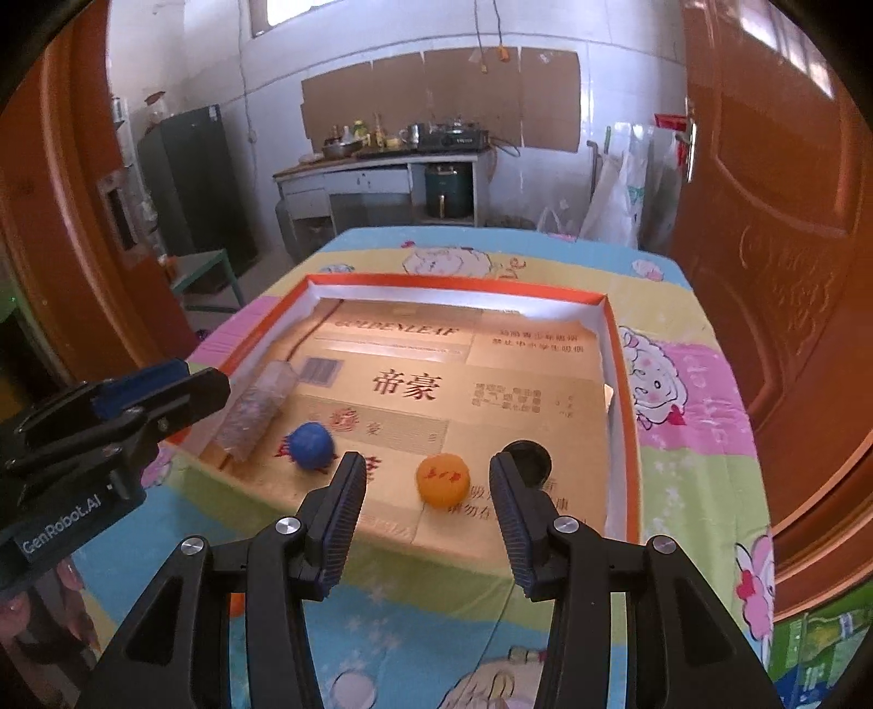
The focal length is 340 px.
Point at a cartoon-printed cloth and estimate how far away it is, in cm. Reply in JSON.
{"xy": [704, 404], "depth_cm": 20.3}
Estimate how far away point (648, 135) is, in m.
1.231
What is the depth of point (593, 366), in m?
0.231
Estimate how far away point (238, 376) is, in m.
0.254
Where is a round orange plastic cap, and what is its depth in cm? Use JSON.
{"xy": [443, 480], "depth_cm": 17.4}
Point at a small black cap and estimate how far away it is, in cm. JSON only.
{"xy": [532, 464], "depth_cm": 17.6}
